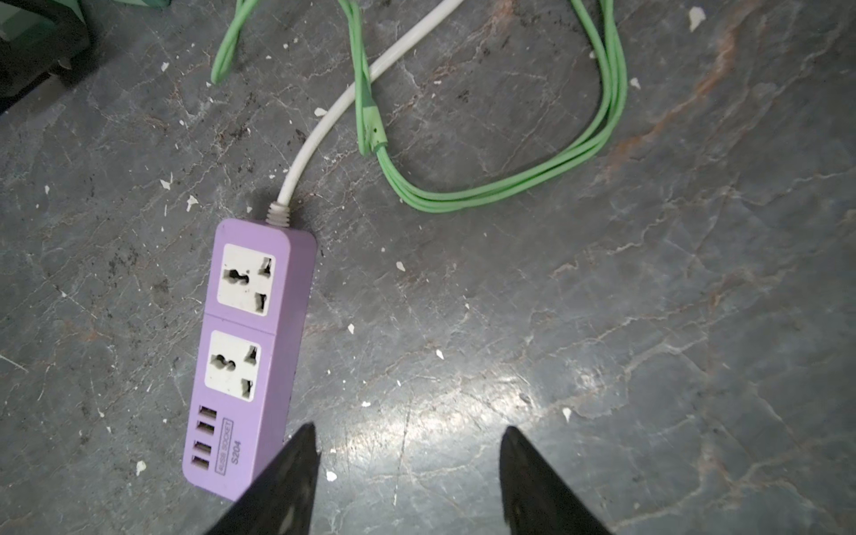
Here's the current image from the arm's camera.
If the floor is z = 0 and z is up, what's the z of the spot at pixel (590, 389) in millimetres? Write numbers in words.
Zero millimetres.
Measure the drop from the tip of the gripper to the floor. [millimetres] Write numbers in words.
Ninety-three millimetres.
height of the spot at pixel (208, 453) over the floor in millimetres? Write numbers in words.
Thirty millimetres.
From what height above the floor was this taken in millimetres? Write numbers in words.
One hundred eighty-three millimetres.
